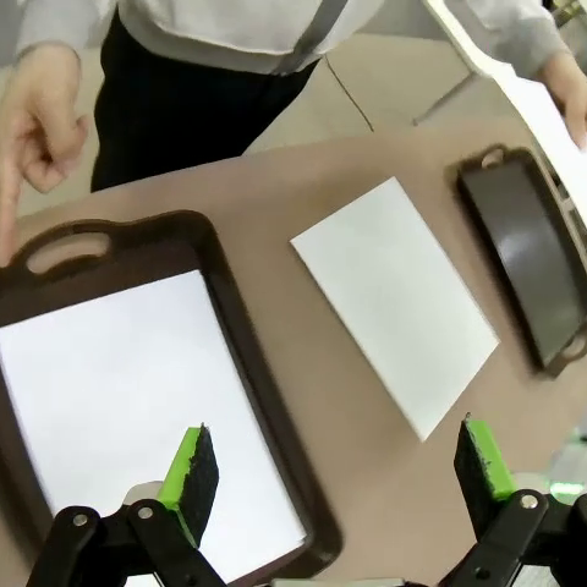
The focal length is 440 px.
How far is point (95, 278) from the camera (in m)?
0.377
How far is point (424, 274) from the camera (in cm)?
60.3
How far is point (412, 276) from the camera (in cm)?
58.9
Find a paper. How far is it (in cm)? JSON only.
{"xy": [383, 272], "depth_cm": 56.3}
